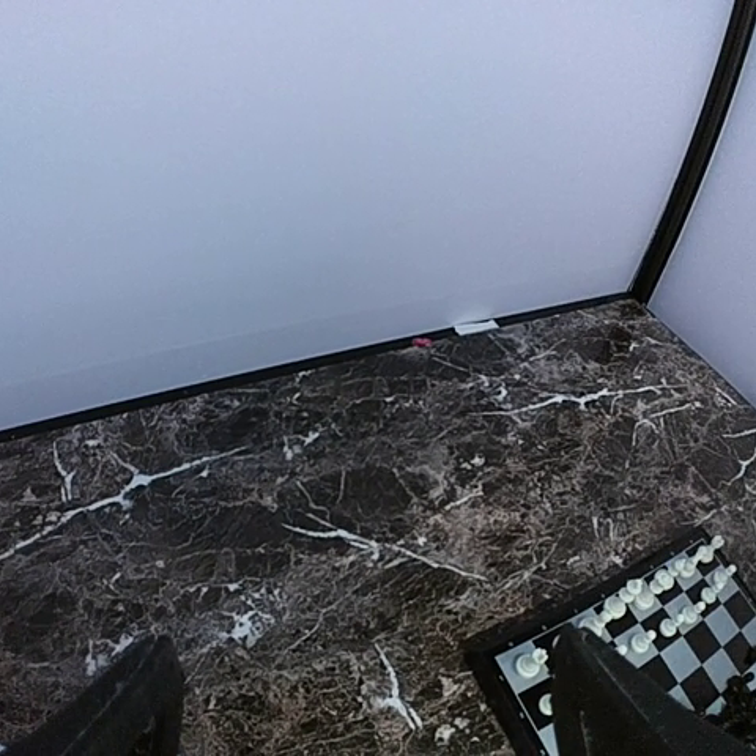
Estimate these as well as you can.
The board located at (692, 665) lies to the gripper's right.
The along-axis distance from the fingertips to the board works out to 15.2 cm.
The up/down offset of the board from the tool axis, in the end effector's frame, is 25.8 cm down.
